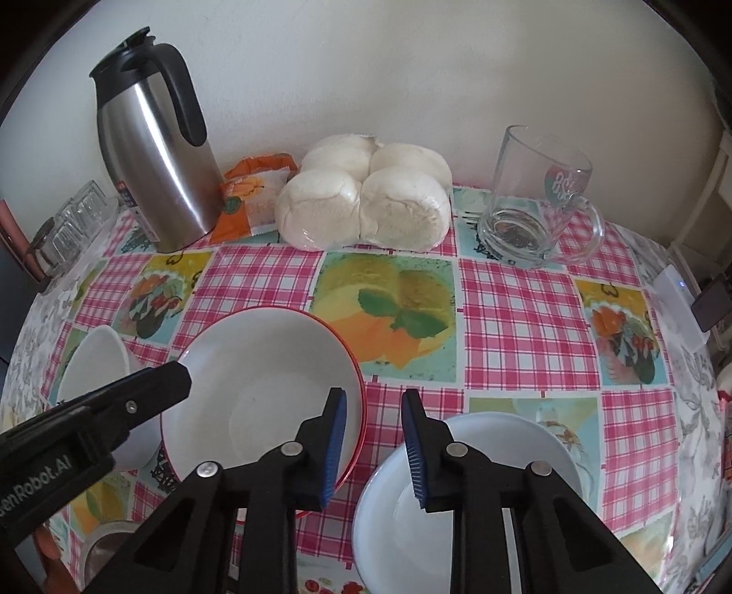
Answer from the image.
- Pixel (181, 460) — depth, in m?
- ~0.109 m
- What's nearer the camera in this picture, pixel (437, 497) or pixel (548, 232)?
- Pixel (437, 497)
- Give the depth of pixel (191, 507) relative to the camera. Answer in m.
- ~0.052 m
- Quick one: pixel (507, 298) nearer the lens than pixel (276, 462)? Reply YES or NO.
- NO
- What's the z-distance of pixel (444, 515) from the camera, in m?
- ~0.124 m
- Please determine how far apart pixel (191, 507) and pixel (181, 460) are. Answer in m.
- ~0.078 m
